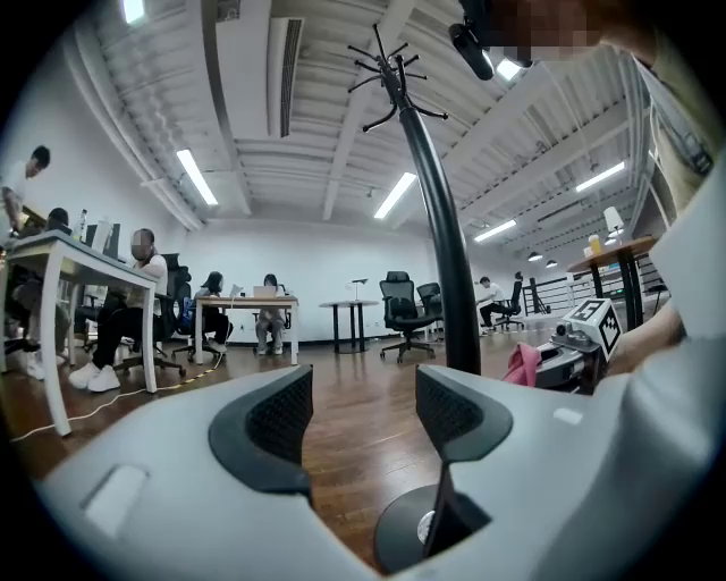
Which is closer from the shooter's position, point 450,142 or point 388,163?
point 450,142

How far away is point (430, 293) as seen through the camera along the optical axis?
8.669 feet

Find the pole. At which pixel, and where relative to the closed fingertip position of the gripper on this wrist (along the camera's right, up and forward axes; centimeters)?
(444,226), offset (11.0, 14.2, 12.6)

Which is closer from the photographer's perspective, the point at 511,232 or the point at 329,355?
the point at 329,355

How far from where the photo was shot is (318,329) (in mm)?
3210

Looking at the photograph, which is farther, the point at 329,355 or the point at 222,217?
the point at 222,217

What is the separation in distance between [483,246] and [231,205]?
7170 mm

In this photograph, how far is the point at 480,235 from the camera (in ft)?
12.80

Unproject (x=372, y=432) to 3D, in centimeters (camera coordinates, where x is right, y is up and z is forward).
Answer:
(3.0, -62.5, 59.1)

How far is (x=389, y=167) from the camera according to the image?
2.58 m

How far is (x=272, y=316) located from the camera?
2397 mm

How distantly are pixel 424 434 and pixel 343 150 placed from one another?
2.90 meters

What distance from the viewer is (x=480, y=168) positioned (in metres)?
2.42

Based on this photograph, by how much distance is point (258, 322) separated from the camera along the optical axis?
224.8cm

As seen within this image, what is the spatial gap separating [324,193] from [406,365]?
3293 mm

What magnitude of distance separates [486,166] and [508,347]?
303.8 centimetres

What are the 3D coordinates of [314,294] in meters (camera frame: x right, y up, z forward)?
(-1.000, -0.178, 3.294)

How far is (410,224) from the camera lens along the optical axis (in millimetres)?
4386
